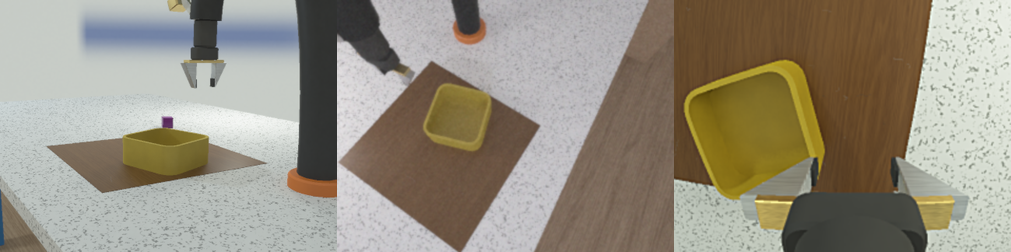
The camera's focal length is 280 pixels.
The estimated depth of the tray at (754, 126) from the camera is 12.1 in.
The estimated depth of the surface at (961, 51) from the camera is 10.7 in.
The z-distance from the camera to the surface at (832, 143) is 12.3 in.
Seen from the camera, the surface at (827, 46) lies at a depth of 10.9 in.
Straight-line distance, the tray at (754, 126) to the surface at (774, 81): 2.3 in.
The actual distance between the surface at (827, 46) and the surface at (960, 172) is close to 8.5 in.
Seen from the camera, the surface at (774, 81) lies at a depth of 11.4 in.
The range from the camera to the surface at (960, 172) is 12.5 in.
